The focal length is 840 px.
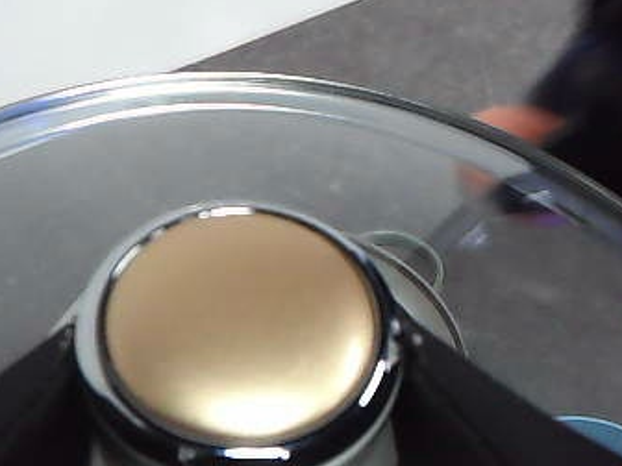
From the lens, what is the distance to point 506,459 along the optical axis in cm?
9.0

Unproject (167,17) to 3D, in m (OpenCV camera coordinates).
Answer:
(-0.162, -0.245, 0.930)

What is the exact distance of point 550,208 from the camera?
0.640ft

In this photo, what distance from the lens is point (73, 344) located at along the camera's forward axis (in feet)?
0.374

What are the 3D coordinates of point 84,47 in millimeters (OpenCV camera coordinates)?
(-246, -202, 887)

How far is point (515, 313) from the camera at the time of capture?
0.202 m

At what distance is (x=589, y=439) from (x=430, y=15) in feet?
3.306

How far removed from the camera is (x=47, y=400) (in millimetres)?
100

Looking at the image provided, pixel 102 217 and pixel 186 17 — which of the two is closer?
pixel 102 217

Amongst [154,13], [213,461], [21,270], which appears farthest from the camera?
[154,13]

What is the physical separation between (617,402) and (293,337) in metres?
0.114

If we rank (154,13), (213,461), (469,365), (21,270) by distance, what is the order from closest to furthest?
(213,461), (469,365), (21,270), (154,13)

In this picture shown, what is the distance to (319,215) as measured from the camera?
7.77 inches

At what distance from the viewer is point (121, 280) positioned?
10.8 cm

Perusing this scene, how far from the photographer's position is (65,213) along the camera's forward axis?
0.190 m

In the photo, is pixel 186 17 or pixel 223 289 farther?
pixel 186 17

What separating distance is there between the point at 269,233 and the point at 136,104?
9.7 centimetres

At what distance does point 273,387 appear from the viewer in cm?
9.7

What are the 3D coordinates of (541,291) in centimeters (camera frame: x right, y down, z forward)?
(5.2, 1.3, 19.8)

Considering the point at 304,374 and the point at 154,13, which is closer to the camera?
the point at 304,374

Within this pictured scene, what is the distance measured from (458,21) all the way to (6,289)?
3.048 ft

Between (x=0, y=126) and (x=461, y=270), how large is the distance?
0.114m

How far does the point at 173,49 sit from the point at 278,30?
0.481 ft
